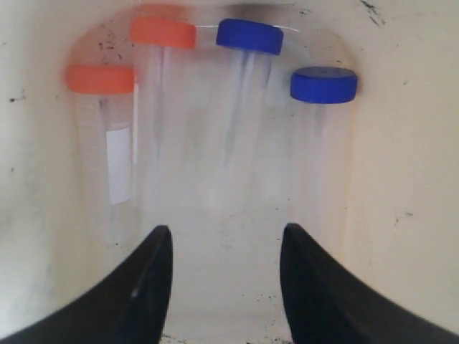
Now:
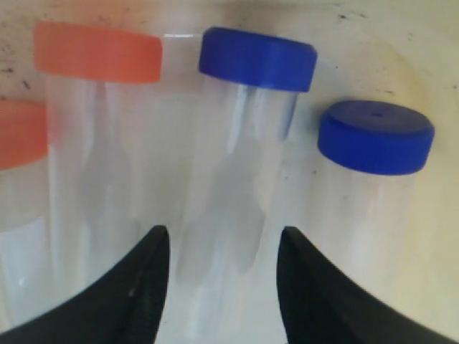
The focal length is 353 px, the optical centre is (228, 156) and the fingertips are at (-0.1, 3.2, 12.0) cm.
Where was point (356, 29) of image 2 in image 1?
[311, 20]
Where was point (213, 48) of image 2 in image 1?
[224, 29]
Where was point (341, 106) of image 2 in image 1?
[304, 69]
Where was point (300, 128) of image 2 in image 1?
[281, 85]
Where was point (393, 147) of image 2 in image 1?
[331, 87]
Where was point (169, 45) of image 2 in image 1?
[200, 32]
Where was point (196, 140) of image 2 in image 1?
[214, 87]
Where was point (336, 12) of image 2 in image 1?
[297, 10]
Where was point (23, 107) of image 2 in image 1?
[119, 67]
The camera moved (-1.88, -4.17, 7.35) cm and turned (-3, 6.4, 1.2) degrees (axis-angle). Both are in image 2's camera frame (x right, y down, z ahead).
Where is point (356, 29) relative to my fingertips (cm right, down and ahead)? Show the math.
Match in image 1: (311, 20)
Lens distortion: small
With the camera's turn undone = (311, 20) rotated by (3, -6.4, -1.2) degrees = (269, 0)
Parallax in x = 269 − 356 = -87 px
Pixels from centre = 269 − 228 = 41 px
Depth = (focal length × move right − pixels from centre × move ahead) ÷ parallax = (353 × (-1.88) − 41 × 7.35) ÷ (-87) = (-663.64 − 301.35) ÷ (-87) = -964.99 ÷ (-87) = 11.1 cm
Right of the camera = (x − centre x) × depth ÷ focal length = (356 − 228) × 11.1 ÷ 353 = 4.0 cm
Down from the camera = (y − centre y) × depth ÷ focal length = (29 − 156) × 11.1 ÷ 353 = -4.0 cm
From the fingertips = (right, down, depth) − fingertips = (4.0, -4.0, 11.1) − (-0.1, 3.2, 12.0) = (4.1, -7.2, -0.9) cm
Would the fingertips close on that exact spot? no
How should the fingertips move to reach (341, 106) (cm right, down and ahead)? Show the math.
Match in image 1: (304, 69)
Lens distortion: small
With the camera's turn undone = (304, 69) rotated by (3, -6.4, -1.2) degrees = (262, 50)
Parallax in x = 262 − 341 = -79 px
Pixels from centre = 262 − 228 = 34 px
Depth = (focal length × move right − pixels from centre × move ahead) ÷ parallax = (353 × (-1.88) − 34 × 7.35) ÷ (-79) = (-663.64 − 249.9) ÷ (-79) = -913.54 ÷ (-79) = 11.6 cm
Right of the camera = (x − centre x) × depth ÷ focal length = (341 − 228) × 11.6 ÷ 353 = 3.7 cm
Down from the camera = (y − centre y) × depth ÷ focal length = (106 − 156) × 11.6 ÷ 353 = -1.6 cm
From the fingertips = (right, down, depth) − fingertips = (3.7, -1.6, 11.6) − (-0.1, 3.2, 12.0) = (3.8, -4.8, -0.4) cm
Would the fingertips close on that exact spot? no
